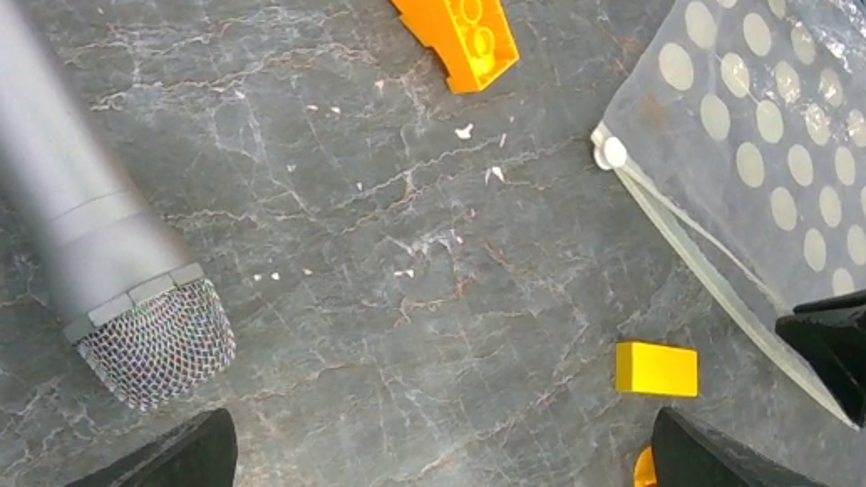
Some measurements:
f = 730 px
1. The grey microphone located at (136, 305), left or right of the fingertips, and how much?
89 millimeters left, roughly.
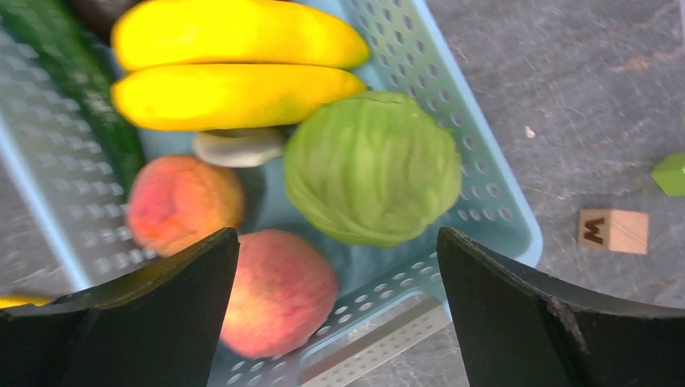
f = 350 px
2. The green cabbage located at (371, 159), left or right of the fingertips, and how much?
17 millimeters right, roughly.
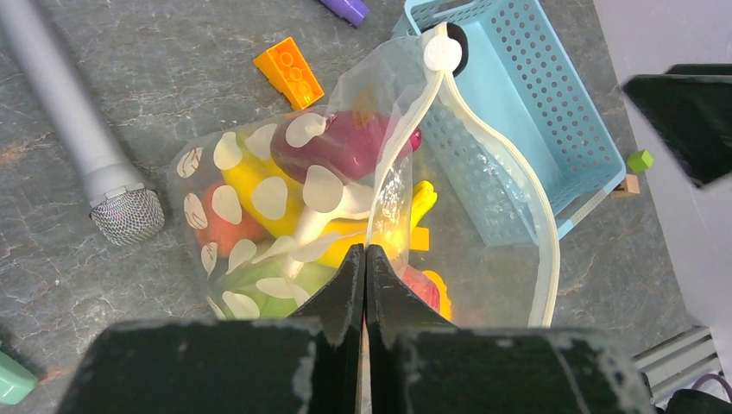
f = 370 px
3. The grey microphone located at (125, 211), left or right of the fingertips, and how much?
175 millimeters left, roughly.
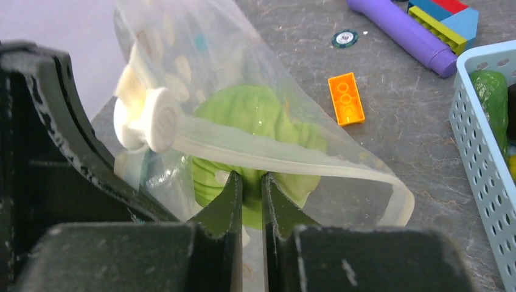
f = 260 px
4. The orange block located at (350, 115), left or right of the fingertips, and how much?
116 millimeters right, roughly.
